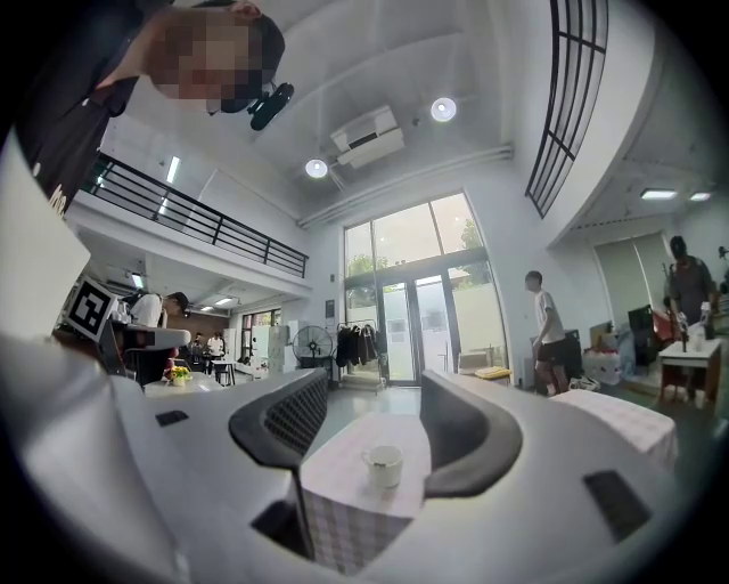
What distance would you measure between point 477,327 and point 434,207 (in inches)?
116.65

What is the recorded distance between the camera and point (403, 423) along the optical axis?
0.660 m

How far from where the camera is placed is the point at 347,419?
2053 mm

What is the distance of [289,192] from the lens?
470.6cm

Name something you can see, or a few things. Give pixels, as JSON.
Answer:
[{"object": "cup", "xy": [384, 467]}]

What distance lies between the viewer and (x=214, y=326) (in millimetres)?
5652

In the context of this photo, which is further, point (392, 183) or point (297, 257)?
point (297, 257)

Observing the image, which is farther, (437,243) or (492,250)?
(437,243)

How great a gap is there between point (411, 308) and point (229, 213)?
465.4cm

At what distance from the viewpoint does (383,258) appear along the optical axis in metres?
4.219

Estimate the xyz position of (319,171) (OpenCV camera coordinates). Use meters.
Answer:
(-1.156, -2.749, 3.529)

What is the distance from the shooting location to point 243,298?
16.543 feet

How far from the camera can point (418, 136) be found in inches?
131.68

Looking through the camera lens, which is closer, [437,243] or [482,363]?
[482,363]

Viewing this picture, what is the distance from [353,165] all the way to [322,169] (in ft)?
2.517

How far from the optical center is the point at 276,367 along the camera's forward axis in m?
4.136

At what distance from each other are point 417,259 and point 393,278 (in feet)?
2.320

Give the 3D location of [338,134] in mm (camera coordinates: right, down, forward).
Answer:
(-631, -3289, 2915)
